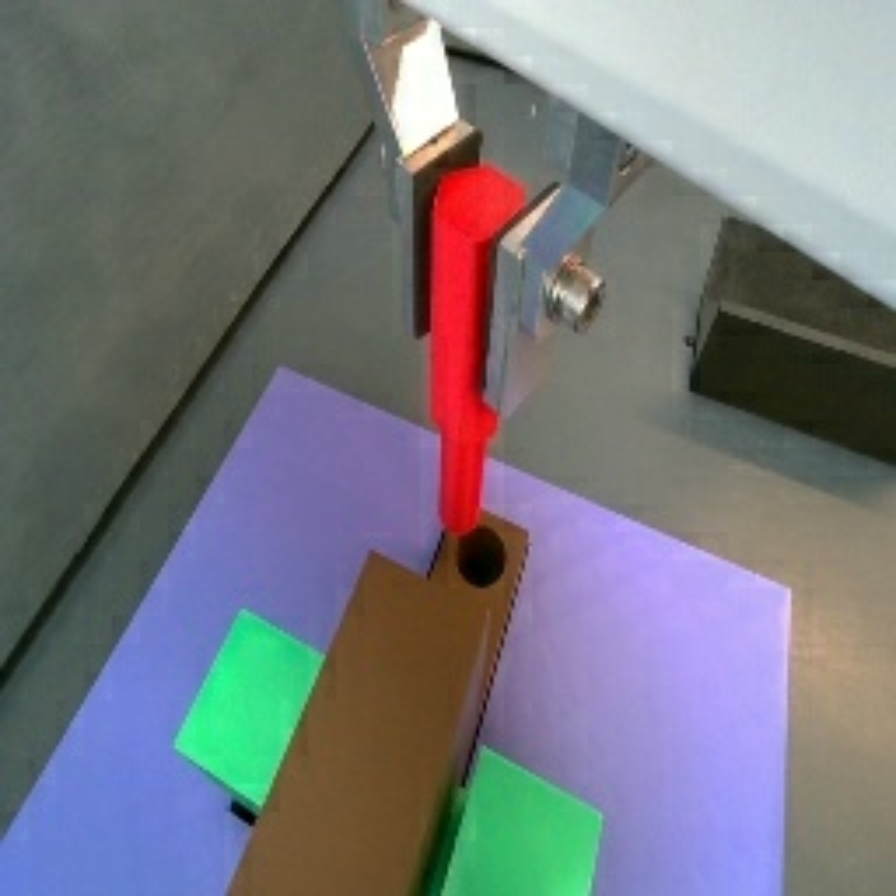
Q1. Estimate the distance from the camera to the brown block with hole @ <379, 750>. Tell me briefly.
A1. Roughly 10.7 cm.

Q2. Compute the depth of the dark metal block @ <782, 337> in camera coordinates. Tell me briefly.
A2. It's roughly 28.0 cm from the lens.

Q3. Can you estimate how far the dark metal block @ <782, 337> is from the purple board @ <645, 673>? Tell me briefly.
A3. Somewhere around 16.9 cm.

